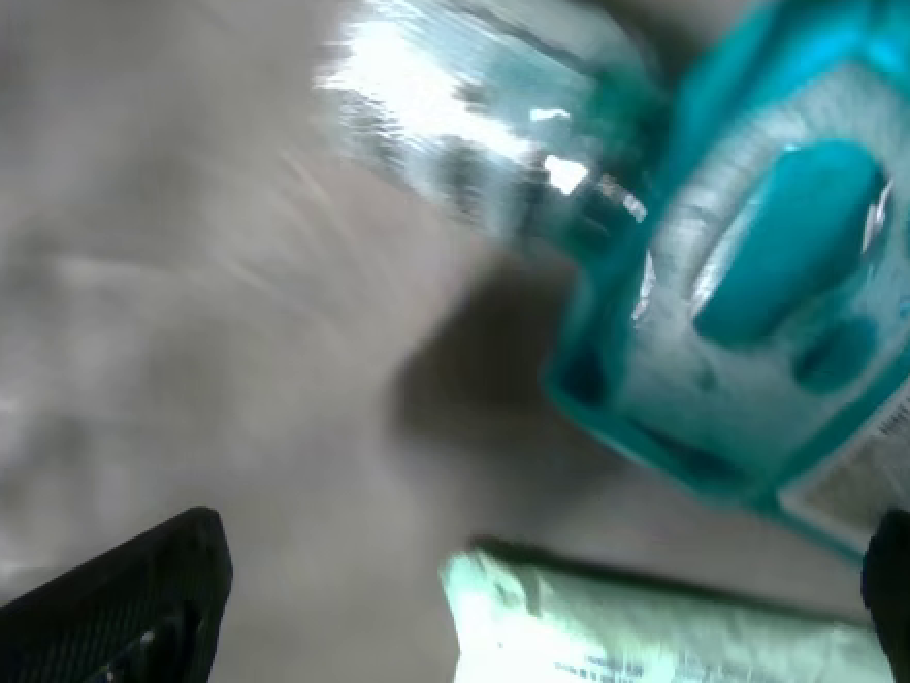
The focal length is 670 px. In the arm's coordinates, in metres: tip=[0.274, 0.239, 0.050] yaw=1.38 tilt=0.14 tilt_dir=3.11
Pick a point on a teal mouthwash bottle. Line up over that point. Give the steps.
Teal mouthwash bottle: at (882, 322)
Going straight down, the gripper lands at: (541, 432)
Gap right in the picture: about 0.041 m
Gap up in the picture: about 0.036 m
Picture right, in the arm's axes = (cos(yaw), sin(yaw)) = (cos(1.38), sin(1.38)) = (0.190, 0.982)
Picture up, in the arm's axes = (-sin(yaw), cos(yaw)) = (-0.982, 0.190)
Move = gap right * picture right + gap up * picture up = 0.041 * (0.190, 0.982) + 0.036 * (-0.982, 0.190) = (-0.028, 0.047) m
Target = tip + move = (0.274, 0.239) + (-0.028, 0.047) = (0.246, 0.286) m
Length of the move = sqrt((-0.028)^2 + 0.047^2) = 0.055 m
Already lined up (within 0.02 m)? 0.055 >= 0.02, so no
